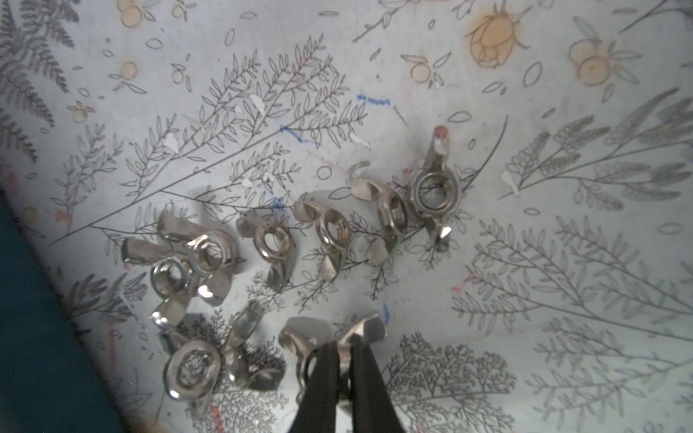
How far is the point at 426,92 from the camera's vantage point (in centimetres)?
10.1

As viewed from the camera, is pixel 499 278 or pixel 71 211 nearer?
pixel 499 278

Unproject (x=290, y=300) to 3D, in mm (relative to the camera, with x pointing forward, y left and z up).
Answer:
(109, 25, -35)

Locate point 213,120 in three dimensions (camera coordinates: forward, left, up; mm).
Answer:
(113, 61, 41)

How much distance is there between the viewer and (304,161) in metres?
0.108

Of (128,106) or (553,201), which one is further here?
(128,106)

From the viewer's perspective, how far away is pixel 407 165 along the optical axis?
103mm

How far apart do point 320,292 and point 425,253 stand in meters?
0.047

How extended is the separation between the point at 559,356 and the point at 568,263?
34 millimetres

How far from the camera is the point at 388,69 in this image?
103 millimetres

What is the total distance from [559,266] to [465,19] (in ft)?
0.322

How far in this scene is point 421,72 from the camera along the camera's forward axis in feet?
0.333

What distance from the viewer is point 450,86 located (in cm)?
10.0

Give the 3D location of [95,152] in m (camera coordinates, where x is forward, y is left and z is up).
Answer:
(0.120, 0.124, 0.029)

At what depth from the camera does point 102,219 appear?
120 mm

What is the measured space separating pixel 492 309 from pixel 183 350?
12.8cm

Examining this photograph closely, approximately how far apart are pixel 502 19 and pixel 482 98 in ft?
0.098

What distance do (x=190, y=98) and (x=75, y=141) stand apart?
0.065m

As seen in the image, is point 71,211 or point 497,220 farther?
point 71,211

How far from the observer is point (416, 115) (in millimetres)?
102

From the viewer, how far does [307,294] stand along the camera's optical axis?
10.8 cm
